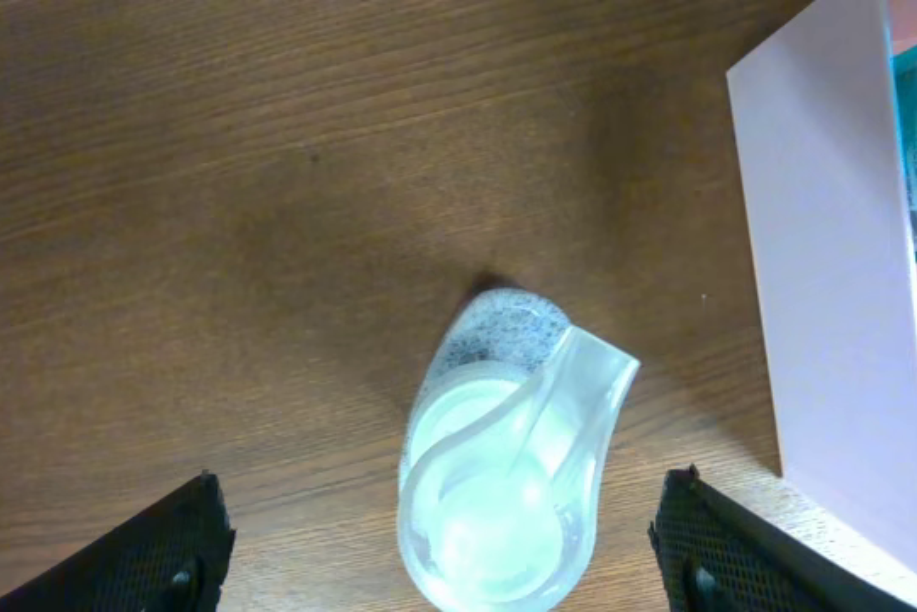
Estimate depth: the bottle at (x=525, y=544). (in m) Roughly is fine. Format: JSON
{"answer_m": 0.10}

Left or right of the gripper: the bottle at (x=525, y=544)? Format: JSON
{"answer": "right"}

